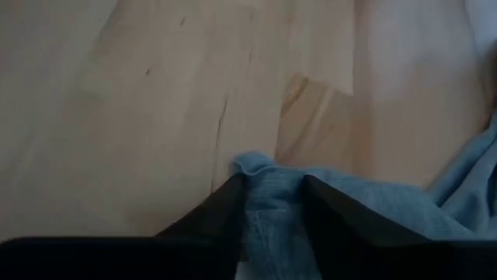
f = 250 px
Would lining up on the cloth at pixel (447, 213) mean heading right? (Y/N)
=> Y
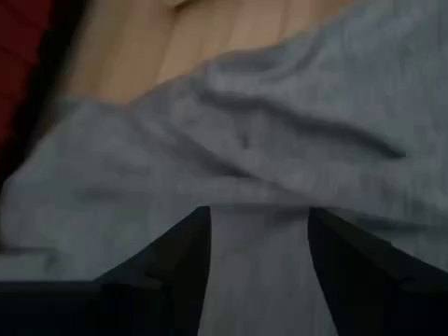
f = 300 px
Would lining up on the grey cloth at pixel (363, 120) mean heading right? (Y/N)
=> Y
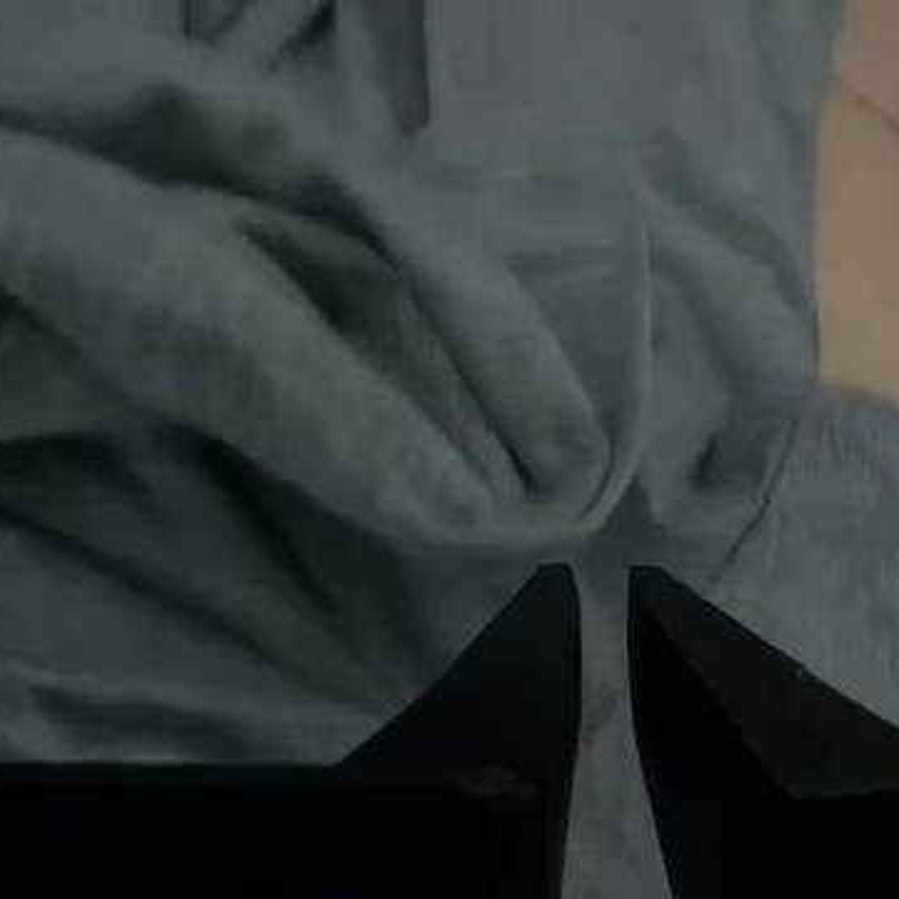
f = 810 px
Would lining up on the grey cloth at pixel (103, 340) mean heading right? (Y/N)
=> N
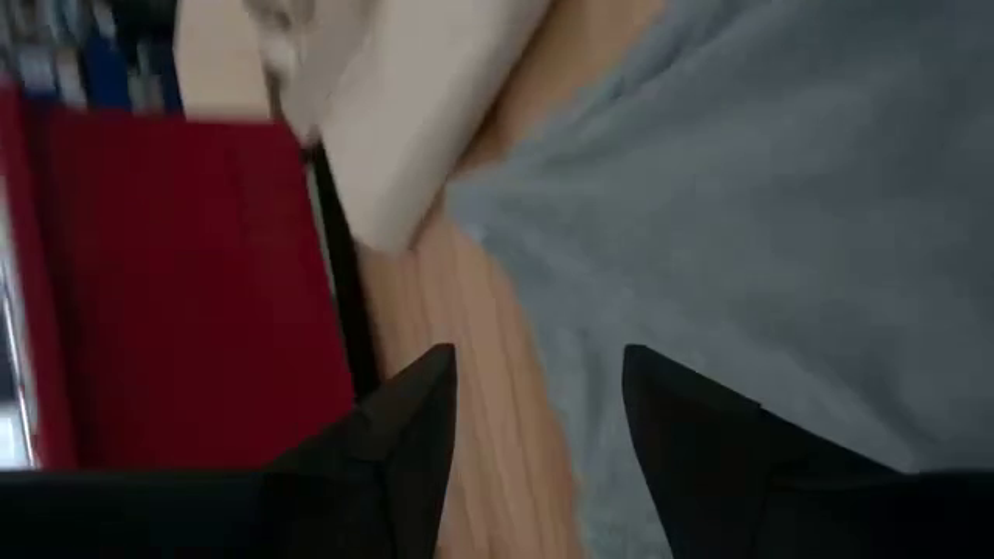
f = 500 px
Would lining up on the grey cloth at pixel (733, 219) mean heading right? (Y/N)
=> Y
